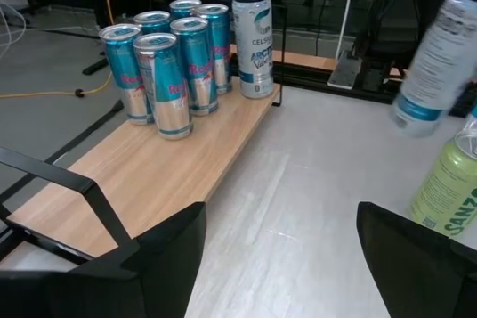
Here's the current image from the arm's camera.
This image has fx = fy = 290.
The white can at column 249, row 34 — depth (m)? 0.420
how far is the white can at column 249, row 34 off the gripper centerline, left or right (m)? Count right as positive. -0.017
How far above or below the gripper's pointing line does the white can at column 249, row 34 sit in the in-hand camera (m)? Count up as positive. 0.089
